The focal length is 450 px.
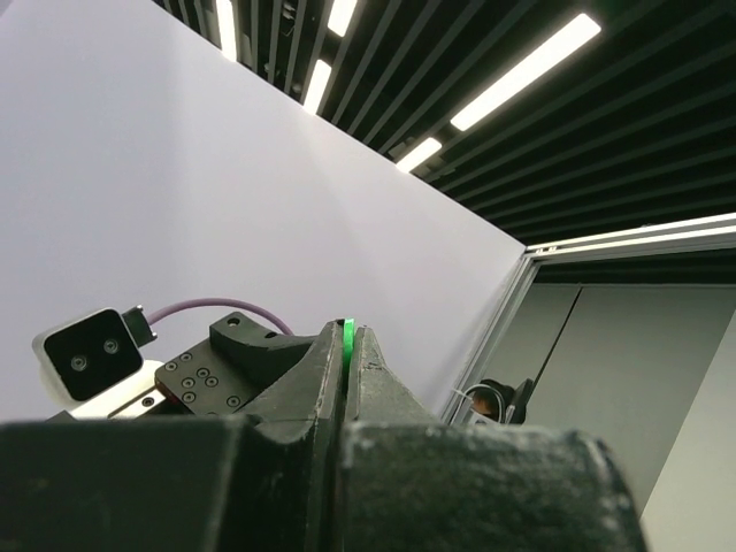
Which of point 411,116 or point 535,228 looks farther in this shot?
point 535,228

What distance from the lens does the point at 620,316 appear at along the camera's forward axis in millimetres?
3383

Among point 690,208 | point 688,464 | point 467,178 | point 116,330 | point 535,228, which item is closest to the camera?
point 116,330

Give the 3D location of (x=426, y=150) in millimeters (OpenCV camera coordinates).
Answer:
(439, -955, 3292)

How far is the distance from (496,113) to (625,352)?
6.181 ft

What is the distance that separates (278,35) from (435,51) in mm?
1379

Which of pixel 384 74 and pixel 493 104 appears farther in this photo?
pixel 384 74

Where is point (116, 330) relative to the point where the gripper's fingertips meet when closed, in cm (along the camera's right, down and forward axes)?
(-14.1, 1.2, 11.4)

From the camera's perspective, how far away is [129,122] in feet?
2.546

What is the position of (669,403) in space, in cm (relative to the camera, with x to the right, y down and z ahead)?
(179.8, 72.0, 264.2)

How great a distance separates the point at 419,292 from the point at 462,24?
1809mm

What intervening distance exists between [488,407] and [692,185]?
7.500 ft

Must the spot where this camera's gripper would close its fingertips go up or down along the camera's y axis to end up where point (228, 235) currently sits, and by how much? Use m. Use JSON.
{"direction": "up", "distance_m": 0.099}

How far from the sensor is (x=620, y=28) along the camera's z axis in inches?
69.86

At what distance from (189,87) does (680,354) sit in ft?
10.244

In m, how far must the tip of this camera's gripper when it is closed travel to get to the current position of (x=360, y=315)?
0.700

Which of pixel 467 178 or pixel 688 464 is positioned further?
pixel 467 178

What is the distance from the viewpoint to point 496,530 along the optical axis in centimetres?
2.9

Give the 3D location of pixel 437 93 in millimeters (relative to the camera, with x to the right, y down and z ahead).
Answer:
(428, -1117, 2685)

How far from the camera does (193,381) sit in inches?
9.99

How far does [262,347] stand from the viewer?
24.0 cm

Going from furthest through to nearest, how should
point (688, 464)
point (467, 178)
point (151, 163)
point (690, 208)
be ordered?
point (467, 178) → point (690, 208) → point (688, 464) → point (151, 163)

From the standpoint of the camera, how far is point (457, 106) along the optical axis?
2717 mm

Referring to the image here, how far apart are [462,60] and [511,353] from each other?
2704 millimetres

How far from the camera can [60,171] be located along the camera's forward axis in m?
0.754

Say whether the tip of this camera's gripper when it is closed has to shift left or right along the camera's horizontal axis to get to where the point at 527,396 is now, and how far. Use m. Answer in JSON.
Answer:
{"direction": "right", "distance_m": 0.267}

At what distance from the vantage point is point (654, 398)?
2.745 metres
